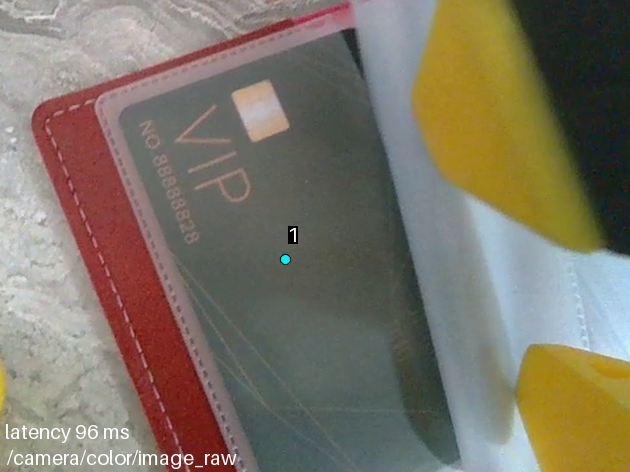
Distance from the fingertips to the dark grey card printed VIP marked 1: 0.02 m.
